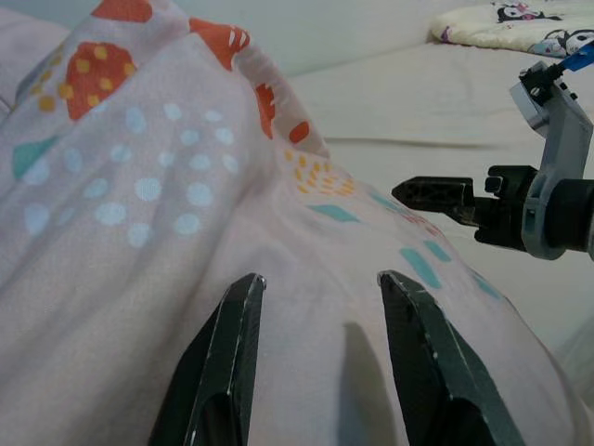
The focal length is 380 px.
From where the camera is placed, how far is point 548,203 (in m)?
0.237

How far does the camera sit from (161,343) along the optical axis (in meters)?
0.090

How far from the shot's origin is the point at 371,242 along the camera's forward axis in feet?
0.565

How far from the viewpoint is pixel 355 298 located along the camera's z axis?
0.133 meters

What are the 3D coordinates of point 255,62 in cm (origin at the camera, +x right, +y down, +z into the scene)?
(-2.1, -7.7, 18.0)

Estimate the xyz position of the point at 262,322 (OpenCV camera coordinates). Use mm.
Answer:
(-11, 30, 113)

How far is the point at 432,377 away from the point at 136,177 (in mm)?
92

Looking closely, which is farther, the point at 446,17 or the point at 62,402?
the point at 446,17

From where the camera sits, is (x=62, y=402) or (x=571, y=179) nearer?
(x=62, y=402)

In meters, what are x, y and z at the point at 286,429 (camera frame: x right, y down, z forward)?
(-0.003, 0.052, 0.096)

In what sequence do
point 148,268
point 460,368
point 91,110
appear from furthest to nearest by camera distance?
point 91,110 > point 148,268 > point 460,368

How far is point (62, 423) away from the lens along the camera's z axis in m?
0.074

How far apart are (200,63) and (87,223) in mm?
82

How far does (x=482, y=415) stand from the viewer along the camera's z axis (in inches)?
2.49

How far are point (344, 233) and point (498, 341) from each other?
80 mm

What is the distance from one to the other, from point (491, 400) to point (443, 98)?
86.0 centimetres

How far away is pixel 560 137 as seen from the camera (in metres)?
0.244

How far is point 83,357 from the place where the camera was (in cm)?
7.8

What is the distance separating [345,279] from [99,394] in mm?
86

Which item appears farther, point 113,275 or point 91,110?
point 91,110

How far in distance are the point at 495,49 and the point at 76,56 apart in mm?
1299

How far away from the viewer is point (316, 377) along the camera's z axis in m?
0.106

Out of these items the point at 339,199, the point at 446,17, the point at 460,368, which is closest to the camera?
the point at 460,368
